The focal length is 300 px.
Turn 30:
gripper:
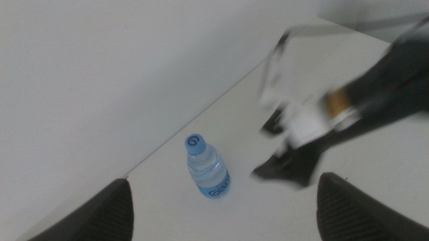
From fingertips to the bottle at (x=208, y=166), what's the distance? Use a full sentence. Measured at the fingertips, my distance to the bottle at (x=208, y=166) is 40.0 centimetres.
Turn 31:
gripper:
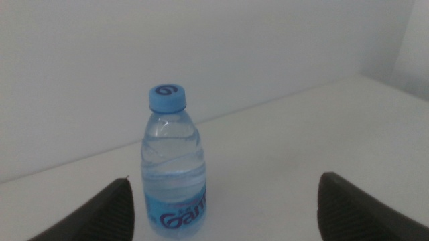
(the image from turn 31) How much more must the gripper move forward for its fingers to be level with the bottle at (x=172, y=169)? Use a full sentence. The approach-axis offset between the TCP and the bottle at (x=172, y=169) is 14.7 centimetres.
